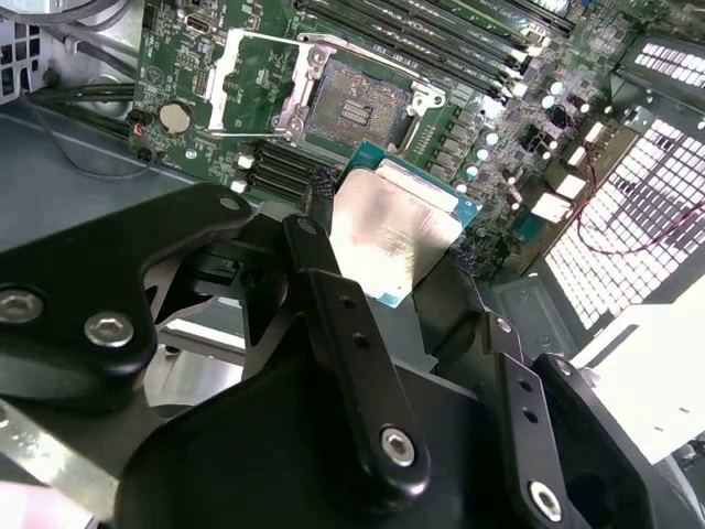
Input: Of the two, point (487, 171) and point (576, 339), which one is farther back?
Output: Point (487, 171) is more distant.
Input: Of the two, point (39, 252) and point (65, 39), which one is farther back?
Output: Point (65, 39) is more distant.
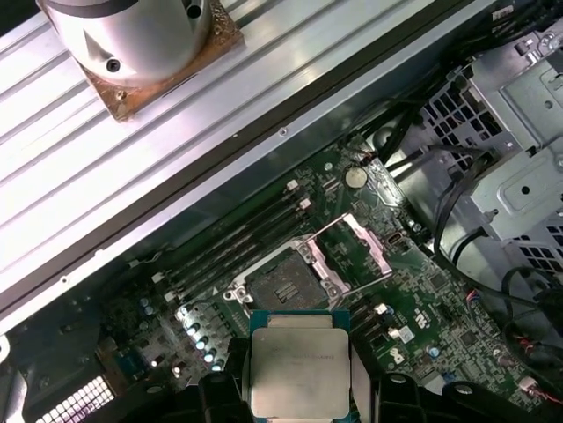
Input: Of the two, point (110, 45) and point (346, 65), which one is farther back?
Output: Point (110, 45) is more distant.
